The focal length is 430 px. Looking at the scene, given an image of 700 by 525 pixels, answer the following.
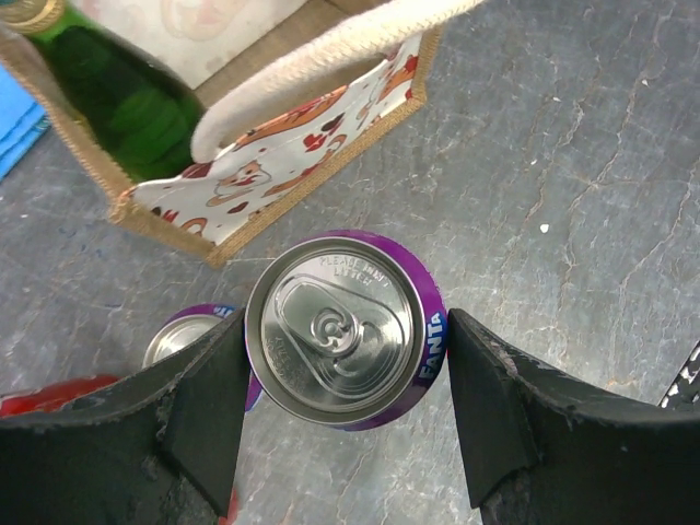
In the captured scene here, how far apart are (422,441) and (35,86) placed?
0.319 metres

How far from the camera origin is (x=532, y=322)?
0.331 meters

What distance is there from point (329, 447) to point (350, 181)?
20.5cm

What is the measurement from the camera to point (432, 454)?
1.041 feet

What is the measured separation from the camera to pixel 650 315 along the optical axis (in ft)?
1.096

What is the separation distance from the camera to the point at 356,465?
1.033 ft

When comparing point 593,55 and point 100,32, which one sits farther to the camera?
point 593,55

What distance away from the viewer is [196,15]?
30.0 centimetres

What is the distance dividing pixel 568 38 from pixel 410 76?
158 millimetres

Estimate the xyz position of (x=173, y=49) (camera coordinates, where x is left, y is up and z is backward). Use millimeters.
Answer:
(131, 152, -303)

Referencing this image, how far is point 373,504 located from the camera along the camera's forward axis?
1.023ft

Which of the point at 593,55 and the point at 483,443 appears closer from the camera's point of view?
the point at 483,443

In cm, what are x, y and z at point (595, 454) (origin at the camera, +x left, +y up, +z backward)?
(-3.1, -2.5, -5.5)

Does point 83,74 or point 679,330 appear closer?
point 83,74

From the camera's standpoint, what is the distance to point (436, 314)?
0.426ft

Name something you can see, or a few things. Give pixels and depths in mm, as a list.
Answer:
- red can (44, 395): 237 mm
- purple Fanta can (341, 328): 126 mm
- green bottle (116, 105): 217 mm

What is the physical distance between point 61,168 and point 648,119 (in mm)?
482

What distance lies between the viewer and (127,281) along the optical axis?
327mm
